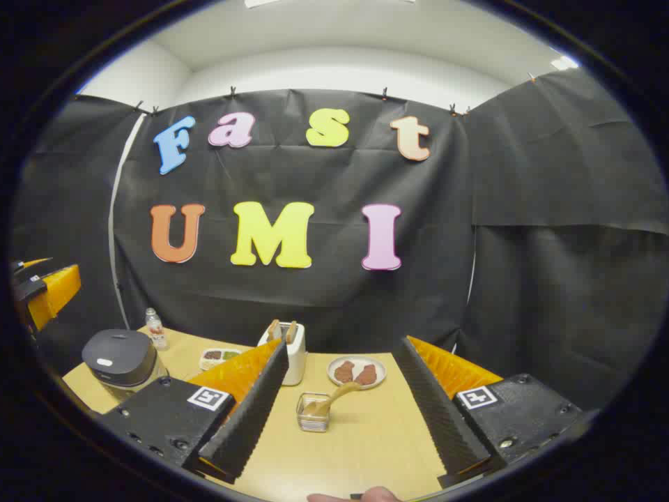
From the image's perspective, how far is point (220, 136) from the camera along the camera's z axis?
2.951 ft

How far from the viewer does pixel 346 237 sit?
959 mm

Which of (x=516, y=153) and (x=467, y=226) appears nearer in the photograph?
(x=516, y=153)

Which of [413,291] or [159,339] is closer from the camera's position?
[159,339]

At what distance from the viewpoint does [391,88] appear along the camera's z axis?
963 mm

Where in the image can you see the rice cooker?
[118, 357]

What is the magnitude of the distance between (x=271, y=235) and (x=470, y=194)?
98.0 cm

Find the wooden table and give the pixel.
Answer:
(372, 432)

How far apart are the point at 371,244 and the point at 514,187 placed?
70.3 cm

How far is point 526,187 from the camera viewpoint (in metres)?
0.604

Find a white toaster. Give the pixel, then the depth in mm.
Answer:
(293,348), 587 mm

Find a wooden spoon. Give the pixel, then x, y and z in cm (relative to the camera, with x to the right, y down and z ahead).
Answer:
(337, 392), at (0.4, 32.6, 37.6)

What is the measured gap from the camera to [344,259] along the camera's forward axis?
95.5cm

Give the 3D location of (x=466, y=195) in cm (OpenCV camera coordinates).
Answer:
(65.1, -31.6, 94.9)

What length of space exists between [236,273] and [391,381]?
799mm

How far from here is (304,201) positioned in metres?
0.967

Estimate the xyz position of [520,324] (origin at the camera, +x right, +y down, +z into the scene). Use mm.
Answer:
(710, 316, 595)

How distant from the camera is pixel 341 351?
3.117ft

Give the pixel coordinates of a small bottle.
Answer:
[155,329]

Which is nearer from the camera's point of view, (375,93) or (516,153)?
(516,153)

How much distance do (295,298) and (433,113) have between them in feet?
4.368

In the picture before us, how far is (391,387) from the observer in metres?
0.581

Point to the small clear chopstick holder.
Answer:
(313, 413)
